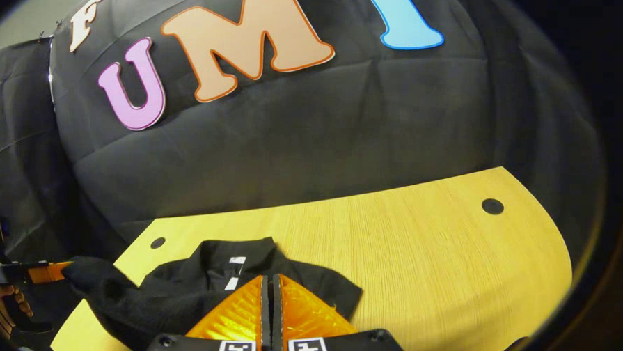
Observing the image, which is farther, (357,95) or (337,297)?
(357,95)

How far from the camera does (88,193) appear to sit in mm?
674

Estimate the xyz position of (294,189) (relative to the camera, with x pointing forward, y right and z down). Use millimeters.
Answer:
(606, -43, 41)

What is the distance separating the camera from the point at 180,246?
511mm

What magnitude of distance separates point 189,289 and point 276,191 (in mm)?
361

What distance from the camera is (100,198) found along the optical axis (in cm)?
67.9

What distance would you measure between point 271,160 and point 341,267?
1.121ft

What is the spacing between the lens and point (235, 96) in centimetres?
50.5

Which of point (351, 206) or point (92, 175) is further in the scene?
point (92, 175)

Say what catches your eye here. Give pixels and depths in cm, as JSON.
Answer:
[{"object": "pale yellow wooden tabletop", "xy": [436, 262], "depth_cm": 31.4}]

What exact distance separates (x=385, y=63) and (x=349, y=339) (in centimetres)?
54.1

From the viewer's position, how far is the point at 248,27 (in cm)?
41.4

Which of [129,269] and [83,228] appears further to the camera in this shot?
[83,228]

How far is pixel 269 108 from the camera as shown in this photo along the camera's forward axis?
51.7cm

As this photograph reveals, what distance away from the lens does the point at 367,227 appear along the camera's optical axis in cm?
44.3

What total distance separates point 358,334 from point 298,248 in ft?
1.242

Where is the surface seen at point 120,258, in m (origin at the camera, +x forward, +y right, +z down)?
(0.487, -0.592, 0.287)

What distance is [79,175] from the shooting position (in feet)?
2.067
